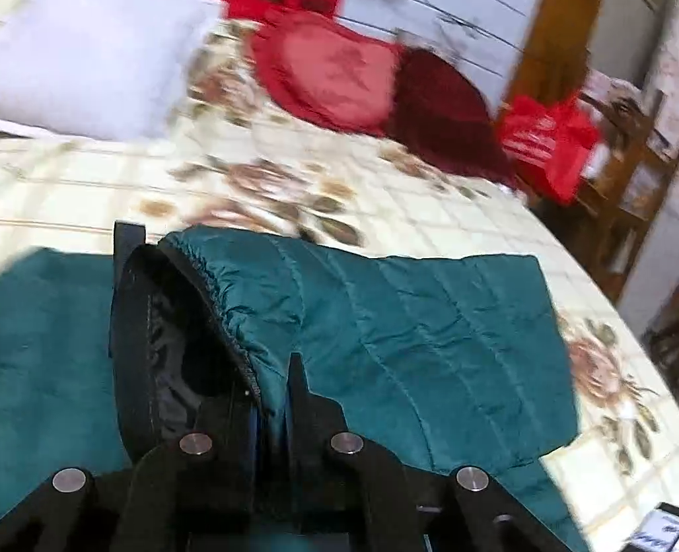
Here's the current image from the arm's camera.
Locate a red cushion with one point. Answer: 331,74
How far away does the white pillow sit from the point where this was shot? Give it in centimeters. Roughly is fine. Answer: The image puts the white pillow at a depth of 49 cm.
what depth is point 425,246 at
Give it in centimeters. Roughly is fine. Answer: Point 425,246 appears at a camera distance of 57 cm.
From this vantage point, how far off is point 567,49? Give it in centimeters. Roughly is fine. Answer: Point 567,49 lies at roughly 115 cm from the camera.
